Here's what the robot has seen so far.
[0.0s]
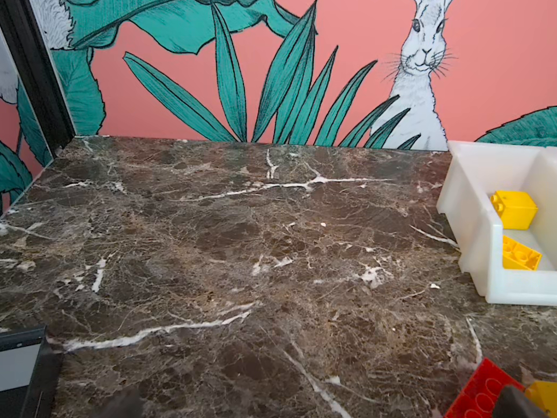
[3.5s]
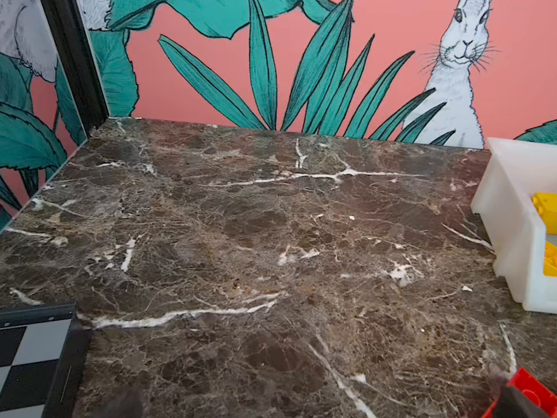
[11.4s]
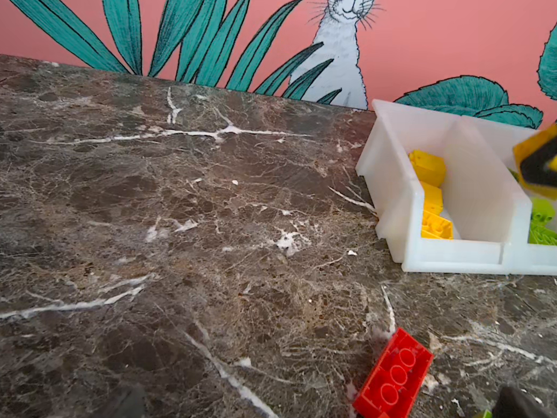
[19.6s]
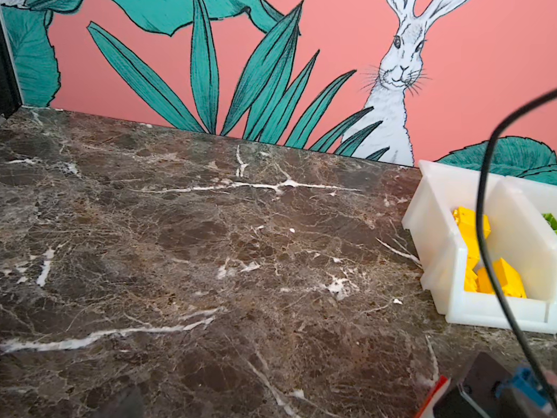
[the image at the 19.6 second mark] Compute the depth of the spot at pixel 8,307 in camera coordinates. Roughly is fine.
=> Approximately 30 cm.
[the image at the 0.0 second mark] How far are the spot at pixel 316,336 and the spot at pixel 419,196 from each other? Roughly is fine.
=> Approximately 25 cm.
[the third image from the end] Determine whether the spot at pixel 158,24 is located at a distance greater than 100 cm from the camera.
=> No.
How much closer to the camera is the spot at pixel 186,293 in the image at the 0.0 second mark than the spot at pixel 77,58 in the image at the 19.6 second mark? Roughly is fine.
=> 16 cm.
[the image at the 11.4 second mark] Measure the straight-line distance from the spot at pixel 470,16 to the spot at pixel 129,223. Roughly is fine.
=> Approximately 53 cm.
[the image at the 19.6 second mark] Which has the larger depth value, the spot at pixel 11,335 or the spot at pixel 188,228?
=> The spot at pixel 188,228.
